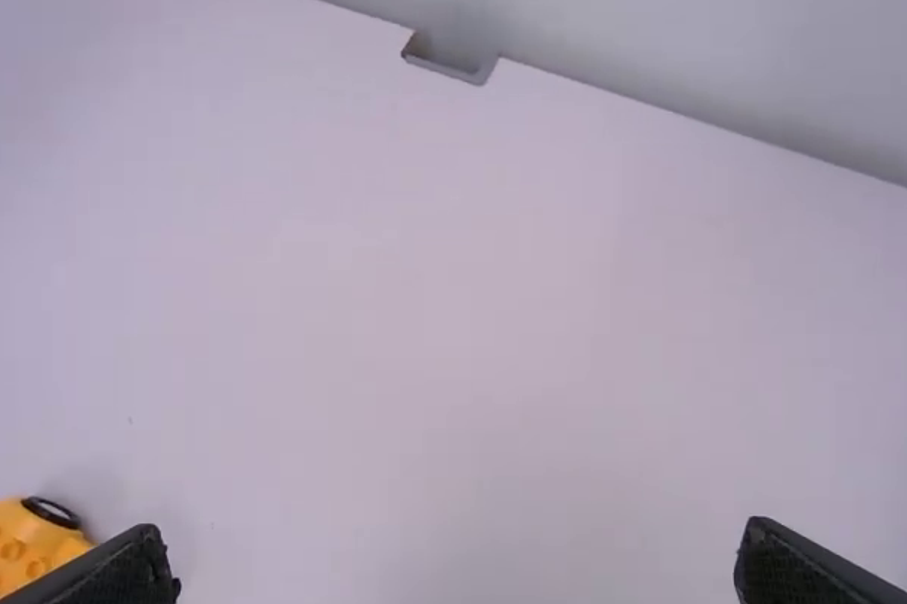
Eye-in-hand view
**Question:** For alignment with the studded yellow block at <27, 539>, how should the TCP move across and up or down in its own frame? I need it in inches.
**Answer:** left 7.6, down 4.9

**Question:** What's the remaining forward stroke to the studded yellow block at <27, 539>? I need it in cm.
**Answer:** 12.7

